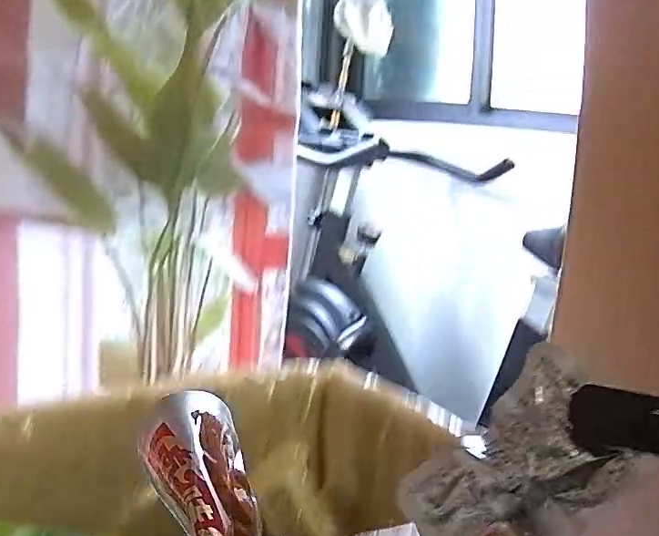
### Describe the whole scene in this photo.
An open box with a shiny red and silver can-like item in it sits in the foreground, with a crumpled grey, plastic-looking object at the lower right. Behind it are a leafy green plant on the left and what looks like exercise equipment in front of a white wall with a window. A plain brown surface fills the upper right side.

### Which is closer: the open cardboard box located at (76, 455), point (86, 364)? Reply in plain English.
Weighing the open cardboard box located at (76, 455) against point (86, 364) for camera distance, the nearer is the open cardboard box located at (76, 455).

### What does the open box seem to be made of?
Brown cardboard

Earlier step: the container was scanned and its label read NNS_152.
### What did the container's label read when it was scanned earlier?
The container's label read NNS_152.

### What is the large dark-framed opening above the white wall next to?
The exercise equipment

